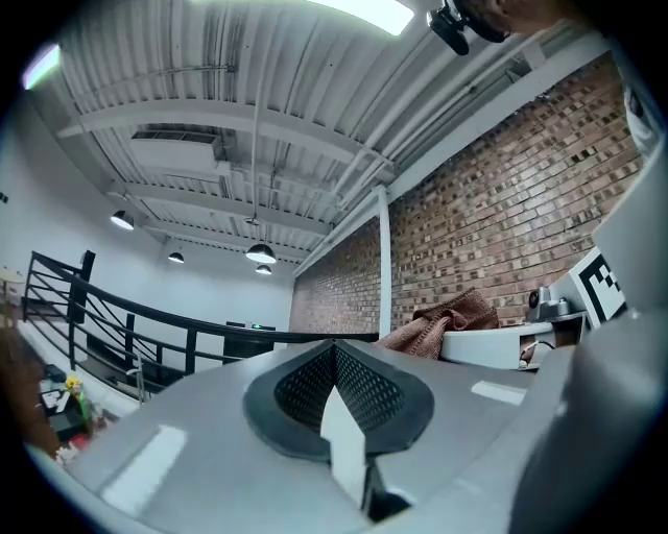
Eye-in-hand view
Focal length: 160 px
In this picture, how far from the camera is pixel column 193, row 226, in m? 3.757 m
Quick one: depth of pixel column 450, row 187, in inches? 39.4 in
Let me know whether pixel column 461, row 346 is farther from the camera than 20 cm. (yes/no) no
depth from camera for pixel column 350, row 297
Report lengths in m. 2.141 m
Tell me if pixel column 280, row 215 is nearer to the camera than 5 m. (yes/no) yes
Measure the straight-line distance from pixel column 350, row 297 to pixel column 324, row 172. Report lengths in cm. 180.0 cm
